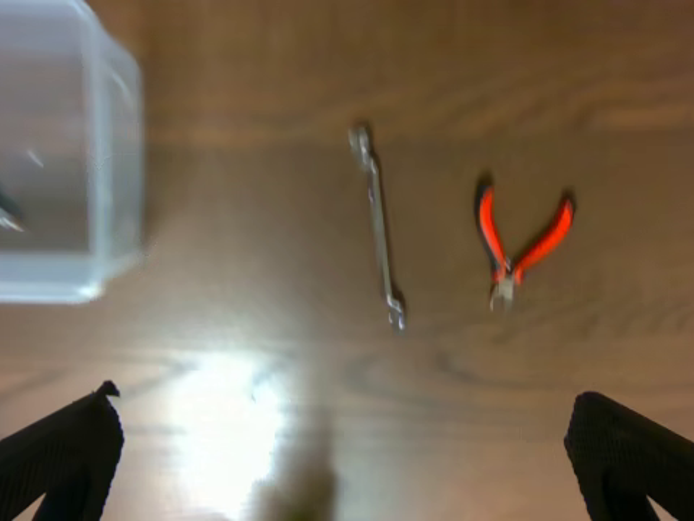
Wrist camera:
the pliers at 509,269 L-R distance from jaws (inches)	5.6 to the right
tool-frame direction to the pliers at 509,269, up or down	down
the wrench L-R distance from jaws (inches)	0.6 to the right
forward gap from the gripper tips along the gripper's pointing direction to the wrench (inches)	12.3
